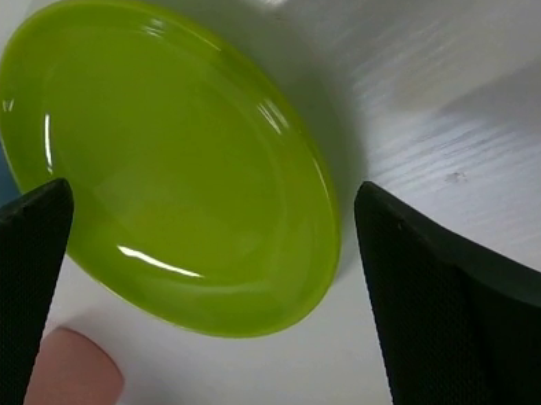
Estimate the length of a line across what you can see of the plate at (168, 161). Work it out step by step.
Real size ~ 14.7 cm
Edge pixels: (48, 6), (290, 324)
Size in pixels = sqrt((290 - 48)**2 + (324 - 6)**2) = 400 px
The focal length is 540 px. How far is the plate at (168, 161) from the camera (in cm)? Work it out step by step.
Depth = focal length * real size / size in pixels = 540 * 14.7 / 400 = 19.8 cm
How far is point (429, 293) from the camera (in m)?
0.09
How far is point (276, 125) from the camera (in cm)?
17.1
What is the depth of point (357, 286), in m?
0.20
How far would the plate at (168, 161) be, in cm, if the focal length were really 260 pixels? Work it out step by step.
Depth = focal length * real size / size in pixels = 260 * 14.7 / 400 = 9.6 cm
